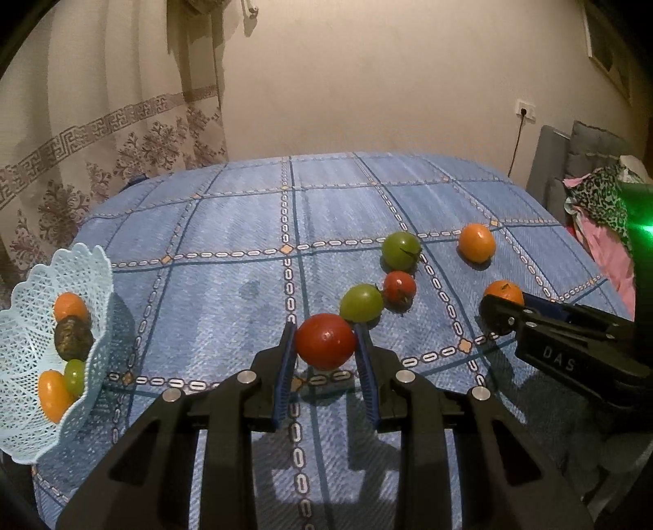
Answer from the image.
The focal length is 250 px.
(1) For a 4 cm opening, is the red tomato at column 325, row 341 narrow enough? Reply YES or NO.
Solution: YES
(2) From the camera, how far is the blue checked cloth at column 218, row 255?
Solution: about 22.6 cm
(3) Between the green tomato at column 361, row 304 and the red tomato at column 325, row 341, what's closest to the camera?
Solution: the red tomato
